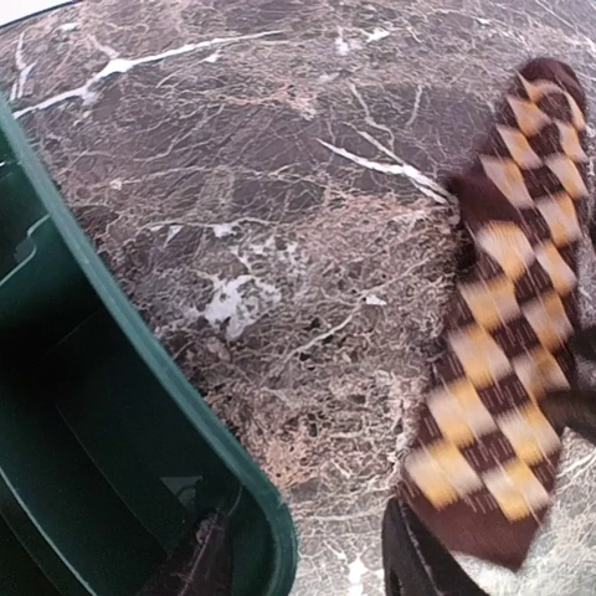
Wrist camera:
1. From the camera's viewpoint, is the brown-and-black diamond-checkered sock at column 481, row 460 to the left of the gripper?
No
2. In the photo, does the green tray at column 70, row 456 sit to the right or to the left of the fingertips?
Left
